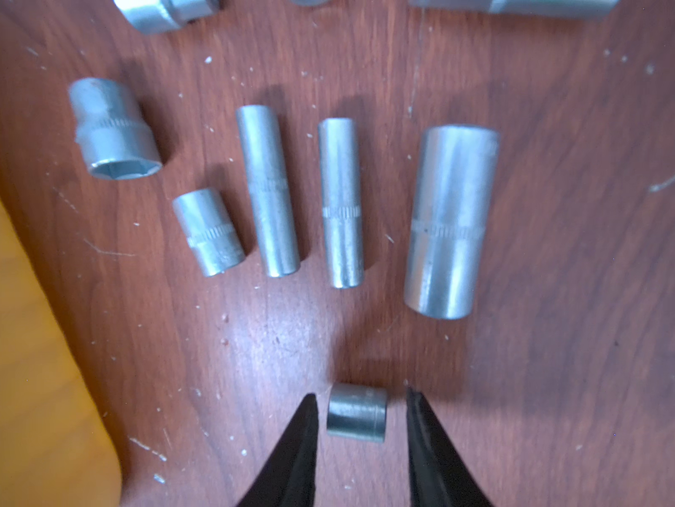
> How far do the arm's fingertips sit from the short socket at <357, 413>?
0.4 centimetres
